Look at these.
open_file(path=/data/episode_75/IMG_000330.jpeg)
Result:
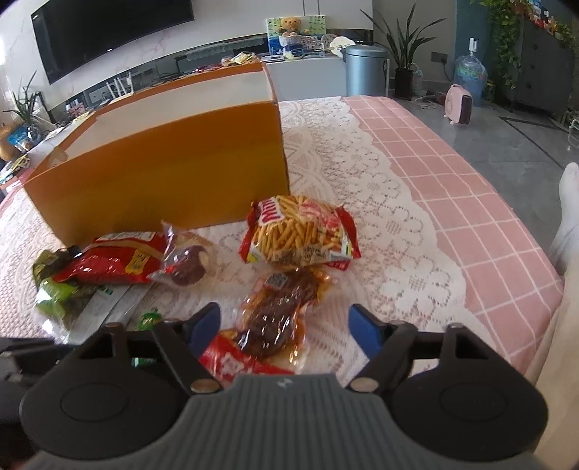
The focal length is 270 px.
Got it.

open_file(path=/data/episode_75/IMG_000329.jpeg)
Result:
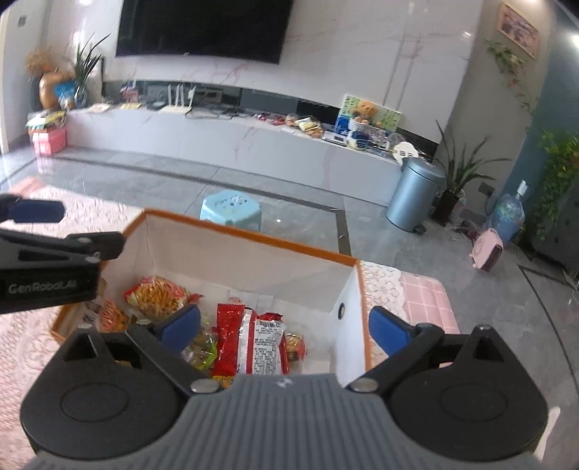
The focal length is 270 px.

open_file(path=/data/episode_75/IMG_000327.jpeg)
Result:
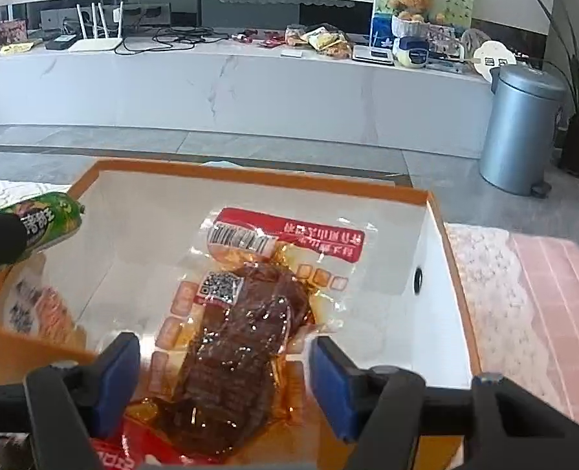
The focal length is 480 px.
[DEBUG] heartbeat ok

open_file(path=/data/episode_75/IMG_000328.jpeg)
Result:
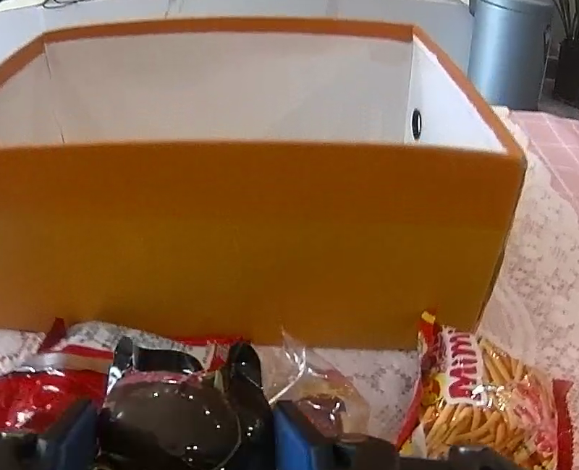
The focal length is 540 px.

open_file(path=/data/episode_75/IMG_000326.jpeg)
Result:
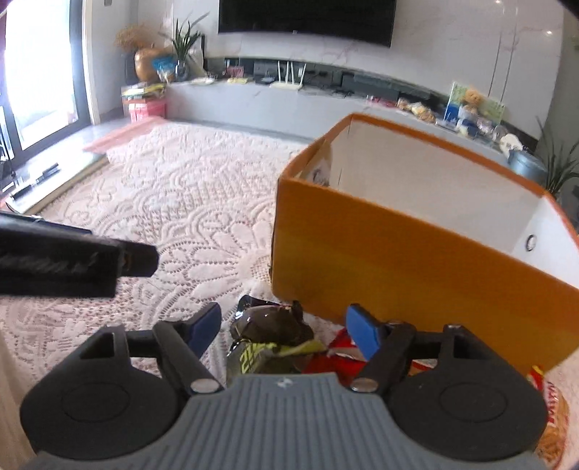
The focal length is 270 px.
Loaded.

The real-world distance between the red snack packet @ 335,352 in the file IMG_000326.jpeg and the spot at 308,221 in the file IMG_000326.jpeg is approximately three inches.
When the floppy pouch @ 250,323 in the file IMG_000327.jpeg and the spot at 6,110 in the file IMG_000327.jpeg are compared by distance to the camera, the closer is the floppy pouch @ 250,323 in the file IMG_000327.jpeg.
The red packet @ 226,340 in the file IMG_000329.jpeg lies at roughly eleven inches from the camera.
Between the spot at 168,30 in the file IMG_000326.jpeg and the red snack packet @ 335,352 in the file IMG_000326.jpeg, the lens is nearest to the red snack packet @ 335,352 in the file IMG_000326.jpeg.
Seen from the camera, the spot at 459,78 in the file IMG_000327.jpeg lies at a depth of sixty-one inches.
